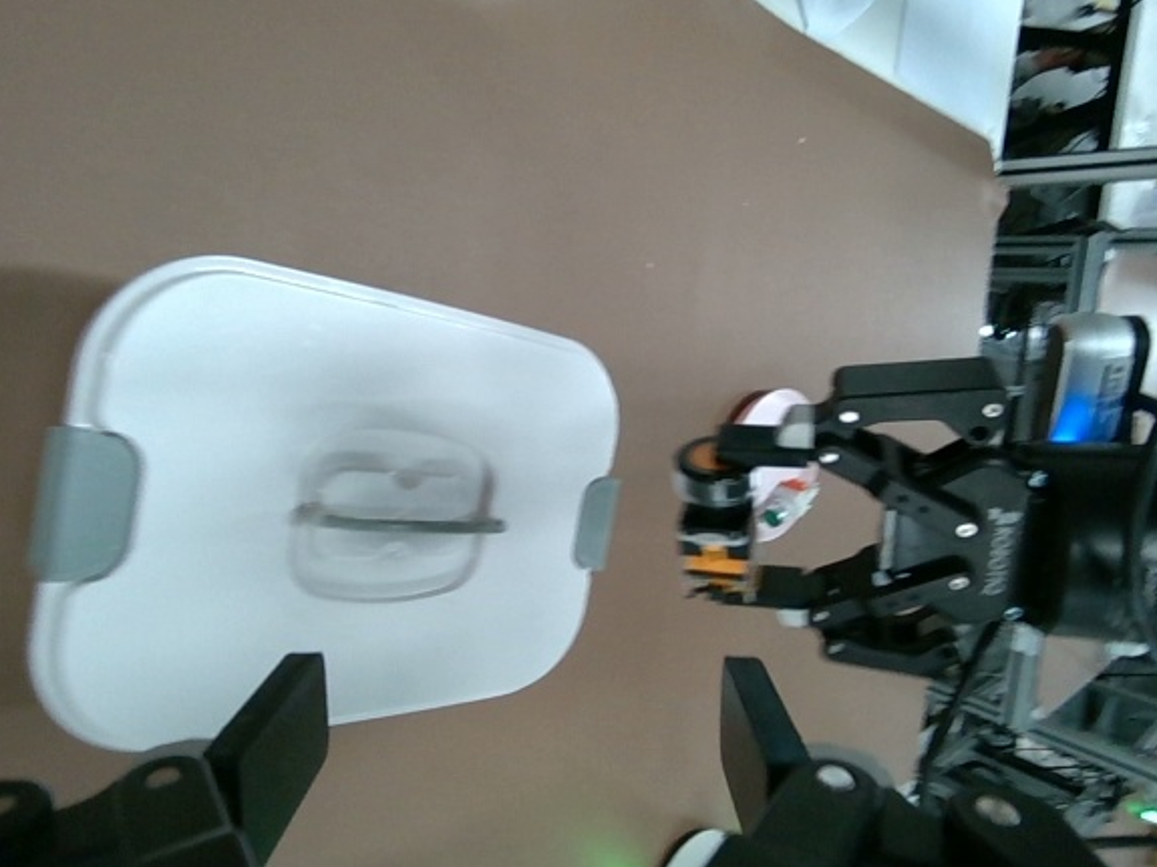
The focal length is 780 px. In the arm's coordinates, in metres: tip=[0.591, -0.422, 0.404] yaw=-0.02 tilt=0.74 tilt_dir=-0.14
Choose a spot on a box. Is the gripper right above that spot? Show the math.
Box: at (224, 425)
Going straight down, the gripper lands at: (169, 488)
Offset right in the image ≈ 0.026 m
Offset up in the image ≈ 0.026 m
Image right, in the arm's axes = (cos(yaw), sin(yaw)) = (cos(-0.02), sin(-0.02)) = (1.000, -0.020)
Image up, in the arm's axes = (-sin(yaw), cos(yaw)) = (0.020, 1.000)
Move = offset right × image right + offset up × image up = 0.026 × (1.000, -0.020) + 0.026 × (0.020, 1.000) = (0.027, 0.025) m
Target = tip + move = (0.591, -0.422) + (0.027, 0.025) = (0.618, -0.397) m
Distance to move = √(0.027² + 0.025²) = 0.037 m
Lined up (within 0.02 m)? 0.037 ≥ 0.02, so no
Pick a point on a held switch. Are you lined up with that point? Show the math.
Held switch: at (715, 526)
Going straight down, the gripper lands at: (169, 488)
Offset right in the image ≈ 0.161 m
Offset up in the image ≈ -0.015 m
Image right, in the arm's axes = (cos(yaw), sin(yaw)) = (cos(-0.02), sin(-0.02)) = (1.000, -0.020)
Image up, in the arm's axes = (-sin(yaw), cos(yaw)) = (0.020, 1.000)
Move = offset right × image right + offset up × image up = 0.161 × (1.000, -0.020) + (-0.015) × (0.020, 1.000) = (0.161, -0.018) m
Target = tip + move = (0.591, -0.422) + (0.161, -0.018) = (0.752, -0.440) m
Distance to move = √(0.161² + (-0.018)²) = 0.162 m
Lined up (within 0.02 m)? 0.162 ≥ 0.02, so no
